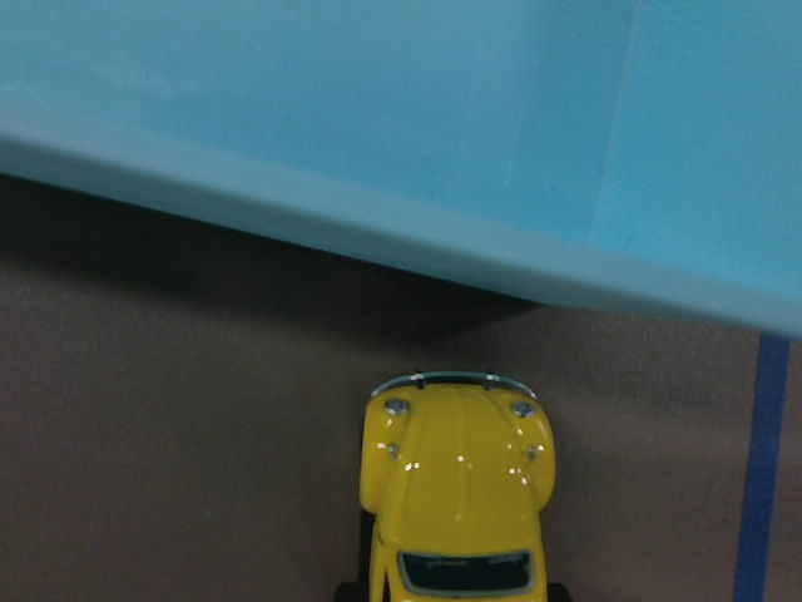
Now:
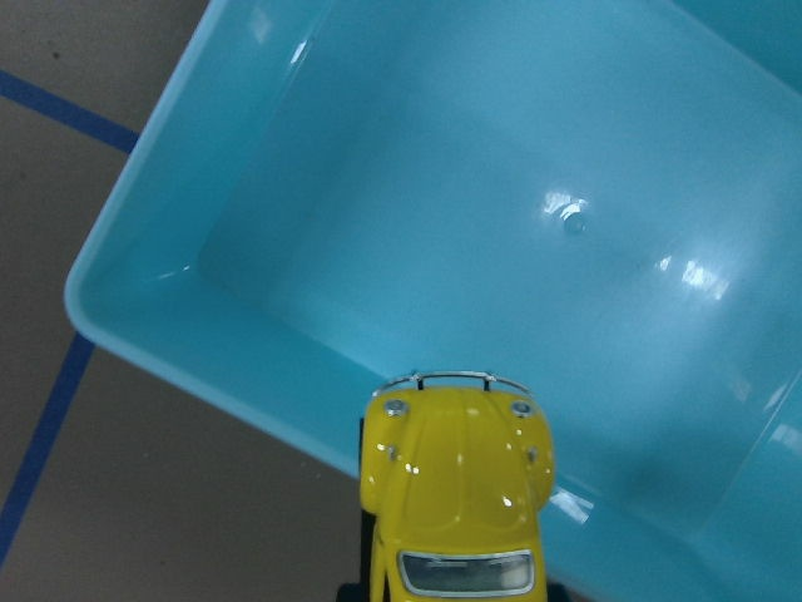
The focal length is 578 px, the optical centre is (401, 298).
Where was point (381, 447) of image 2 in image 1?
moved
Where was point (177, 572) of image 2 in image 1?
out of view
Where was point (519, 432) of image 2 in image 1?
moved
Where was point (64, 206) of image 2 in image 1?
out of view
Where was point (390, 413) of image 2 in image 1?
moved
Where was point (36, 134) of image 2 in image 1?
out of view
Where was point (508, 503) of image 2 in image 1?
moved
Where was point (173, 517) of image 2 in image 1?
out of view
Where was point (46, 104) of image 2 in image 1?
out of view
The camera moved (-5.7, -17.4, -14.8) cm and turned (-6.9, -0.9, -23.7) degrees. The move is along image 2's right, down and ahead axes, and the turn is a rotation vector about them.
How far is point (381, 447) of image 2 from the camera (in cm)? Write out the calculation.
Match in image 1: it moved, so can't triangulate
Depth by eye: about 12.6 cm
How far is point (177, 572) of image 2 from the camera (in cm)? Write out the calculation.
Match in image 1: out of view, so can't triangulate
Depth by eye: about 28.2 cm
